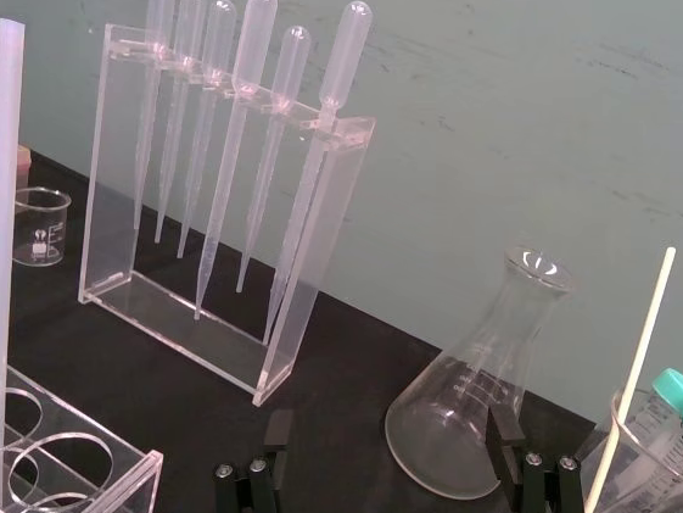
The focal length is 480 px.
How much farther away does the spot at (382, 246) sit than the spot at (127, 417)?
about 17.1 inches

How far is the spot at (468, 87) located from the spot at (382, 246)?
about 9.8 inches

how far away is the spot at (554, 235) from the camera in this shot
about 24.1 inches

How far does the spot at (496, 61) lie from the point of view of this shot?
about 22.7 inches

